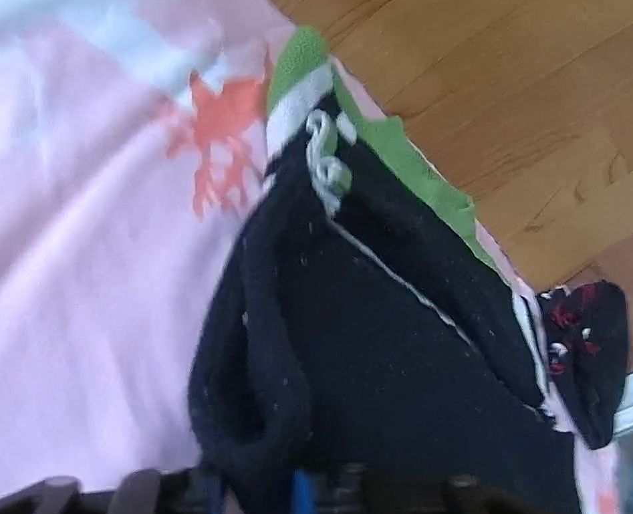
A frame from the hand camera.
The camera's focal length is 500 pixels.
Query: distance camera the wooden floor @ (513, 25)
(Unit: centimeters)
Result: 47
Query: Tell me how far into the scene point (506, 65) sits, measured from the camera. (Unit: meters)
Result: 0.50
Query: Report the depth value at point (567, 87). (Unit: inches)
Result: 20
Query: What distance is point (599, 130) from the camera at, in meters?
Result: 0.53
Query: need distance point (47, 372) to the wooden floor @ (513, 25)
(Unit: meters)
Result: 0.53
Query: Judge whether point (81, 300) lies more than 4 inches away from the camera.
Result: yes
